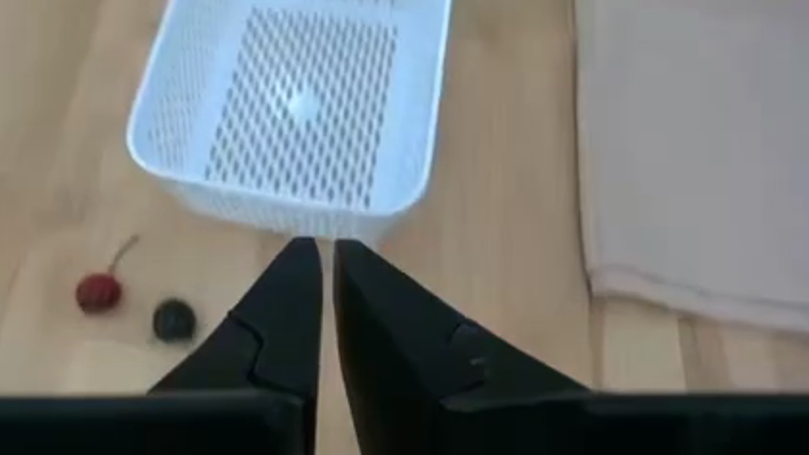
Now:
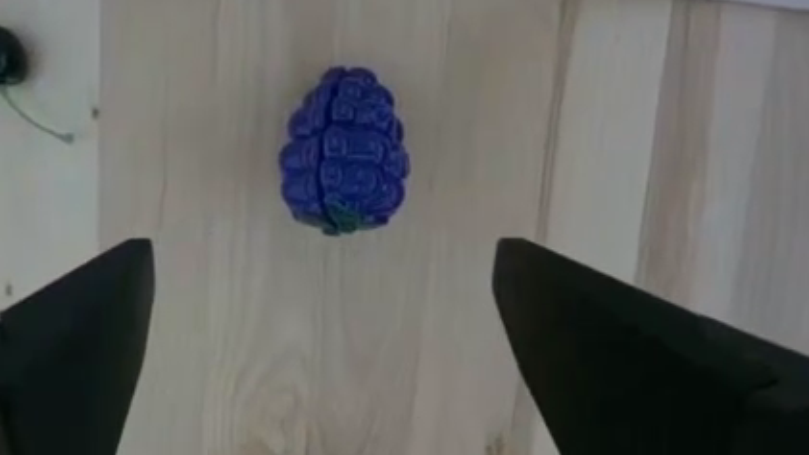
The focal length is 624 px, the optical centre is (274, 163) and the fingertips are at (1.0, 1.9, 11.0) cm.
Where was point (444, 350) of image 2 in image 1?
out of view
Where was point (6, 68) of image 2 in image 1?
[184, 330]
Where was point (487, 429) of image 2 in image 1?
out of view
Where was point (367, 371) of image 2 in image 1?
out of view
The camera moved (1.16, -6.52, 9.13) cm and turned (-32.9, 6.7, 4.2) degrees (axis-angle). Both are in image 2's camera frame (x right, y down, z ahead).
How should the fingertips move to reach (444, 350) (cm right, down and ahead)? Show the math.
Same point in image 1: out of view, so can't triangulate
Estimated depth ≈ 27.7 cm
Right of the camera = (x − centre x) × depth / focal length = (444 − 274) × 27.7 / 624 = 7.5 cm
Down from the camera = (y − centre y) × depth / focal length = (350 − 163) × 27.7 / 624 = 8.3 cm
Offset = (right, down, depth) − fingertips = (7.5, 8.3, 27.7) − (1.0, 1.9, 11.0) = (6.5, 6.4, 16.7) cm
Would the fingertips close on that exact spot? no
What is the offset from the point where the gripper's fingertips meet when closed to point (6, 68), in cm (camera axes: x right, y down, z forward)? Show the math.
Same point in image 1: (184, 330)
Lens distortion: small
Without the rotation = (184, 330) rotated by (32.9, -6.7, -4.2) degrees = (104, -30)
Disparity in x = 104 − 6 = 98 px
Pixels from centre = 104 − 274 = -170 px
Depth = (focal length × move right − pixels from centre × move ahead) / disparity = (624 × 1.16 − (-170) × 9.13) / 98 = (723.84 − (-1552.1)) / 98 = 2275.94 / 98 = 23.2 cm
Right of the camera = (x − centre x) × depth / focal length = (6 − 274) × 23.2 / 624 = -10.0 cm
Down from the camera = (y − centre y) × depth / focal length = (68 − 163) × 23.2 / 624 = -3.5 cm
Offset = (right, down, depth) − fingertips = (-10.0, -3.5, 23.2) − (1.0, 1.9, 11.0) = (-11.0, -5.4, 12.2) cm
Would the fingertips close on that exact spot? no
